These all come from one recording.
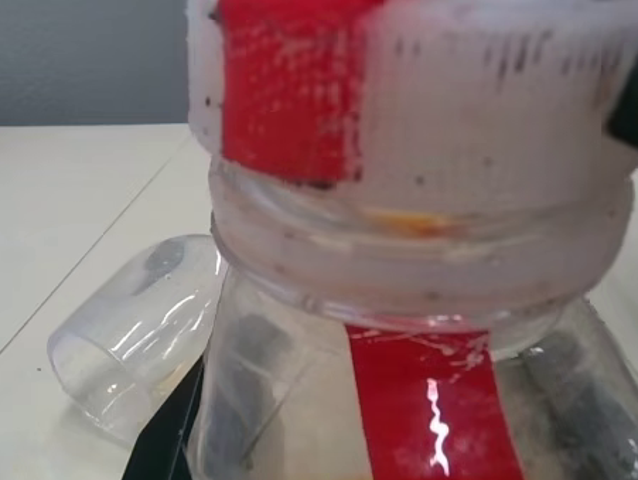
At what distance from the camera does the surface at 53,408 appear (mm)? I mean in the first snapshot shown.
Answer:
It's 260 mm away.
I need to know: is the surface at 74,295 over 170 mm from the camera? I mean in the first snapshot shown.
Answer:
yep
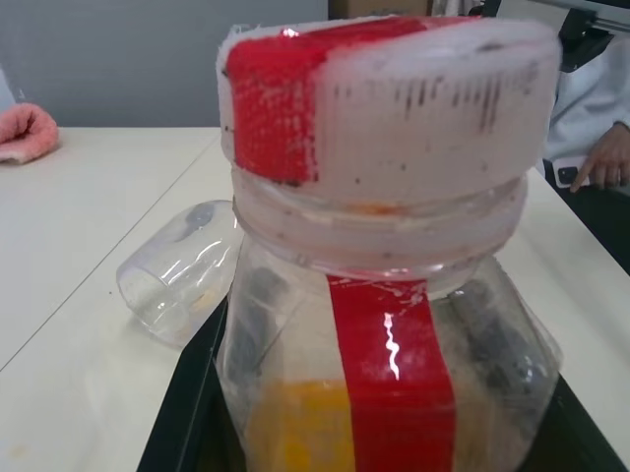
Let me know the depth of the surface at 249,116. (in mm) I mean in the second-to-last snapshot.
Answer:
The depth is 68 mm.
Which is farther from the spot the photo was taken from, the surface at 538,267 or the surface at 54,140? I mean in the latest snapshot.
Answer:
The surface at 54,140, I'd say.
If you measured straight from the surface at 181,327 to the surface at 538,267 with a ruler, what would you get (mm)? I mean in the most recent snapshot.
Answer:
Somewhere around 259 mm.
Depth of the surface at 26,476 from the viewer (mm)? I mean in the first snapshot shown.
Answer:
About 227 mm from the camera.
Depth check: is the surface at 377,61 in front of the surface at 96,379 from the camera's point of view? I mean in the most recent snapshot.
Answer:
yep
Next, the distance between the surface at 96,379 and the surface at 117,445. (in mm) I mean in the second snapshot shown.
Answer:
Approximately 49 mm.
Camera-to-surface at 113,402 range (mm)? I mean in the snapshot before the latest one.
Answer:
About 231 mm.
